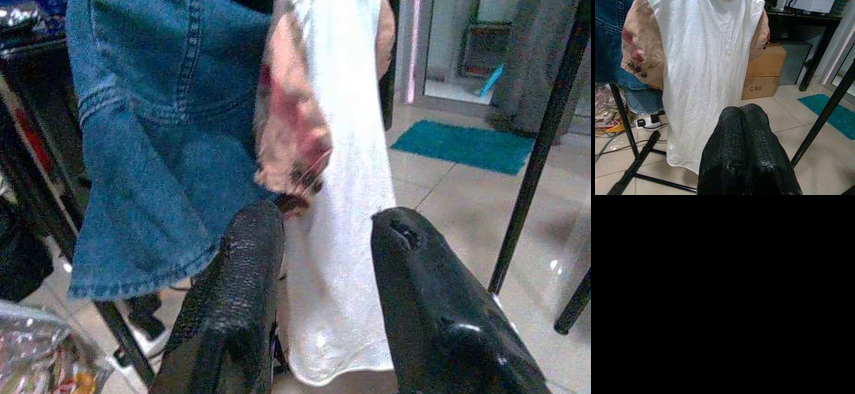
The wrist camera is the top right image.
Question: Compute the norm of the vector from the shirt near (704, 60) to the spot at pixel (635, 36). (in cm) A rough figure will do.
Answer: 15 cm

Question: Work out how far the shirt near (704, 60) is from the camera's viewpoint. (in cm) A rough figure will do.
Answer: 40 cm

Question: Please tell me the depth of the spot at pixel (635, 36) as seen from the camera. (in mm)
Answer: 295 mm

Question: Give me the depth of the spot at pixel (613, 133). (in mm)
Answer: 950 mm

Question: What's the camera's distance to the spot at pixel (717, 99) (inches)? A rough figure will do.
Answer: 19 in

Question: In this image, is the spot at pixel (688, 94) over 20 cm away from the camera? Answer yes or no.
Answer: yes

